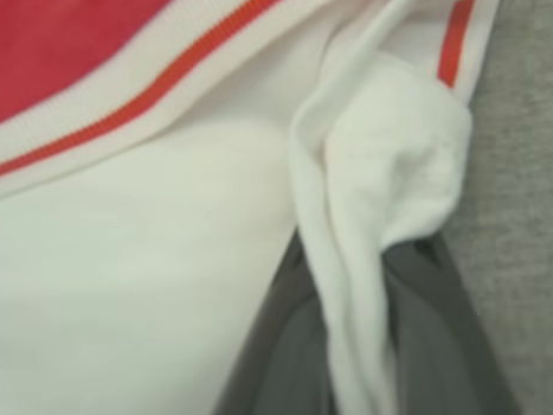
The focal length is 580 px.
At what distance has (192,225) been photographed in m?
0.105

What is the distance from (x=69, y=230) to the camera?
114mm

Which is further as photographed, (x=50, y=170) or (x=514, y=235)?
(x=50, y=170)

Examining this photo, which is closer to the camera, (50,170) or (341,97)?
(341,97)

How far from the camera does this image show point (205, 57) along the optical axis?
0.347ft

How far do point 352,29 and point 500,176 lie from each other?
3.6cm

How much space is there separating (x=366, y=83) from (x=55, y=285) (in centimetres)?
6.6

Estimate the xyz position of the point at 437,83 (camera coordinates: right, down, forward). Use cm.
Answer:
(2.7, -2.0, 9.3)

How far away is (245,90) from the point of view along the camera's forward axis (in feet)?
0.358

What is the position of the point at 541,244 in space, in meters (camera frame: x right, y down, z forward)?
(0.042, 0.006, 0.089)

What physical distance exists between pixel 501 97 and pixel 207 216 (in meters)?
0.056

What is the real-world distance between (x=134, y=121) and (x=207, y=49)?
0.021 meters

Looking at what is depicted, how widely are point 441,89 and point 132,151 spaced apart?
2.35 inches

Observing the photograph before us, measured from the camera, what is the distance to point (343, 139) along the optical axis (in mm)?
91

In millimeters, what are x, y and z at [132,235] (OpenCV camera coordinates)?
(-26, 5, 110)

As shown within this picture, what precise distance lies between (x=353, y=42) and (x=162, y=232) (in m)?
0.048

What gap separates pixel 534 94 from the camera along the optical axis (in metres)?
0.096

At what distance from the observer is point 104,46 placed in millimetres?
117

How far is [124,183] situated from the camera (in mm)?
114

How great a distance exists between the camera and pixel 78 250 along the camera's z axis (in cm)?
11.2
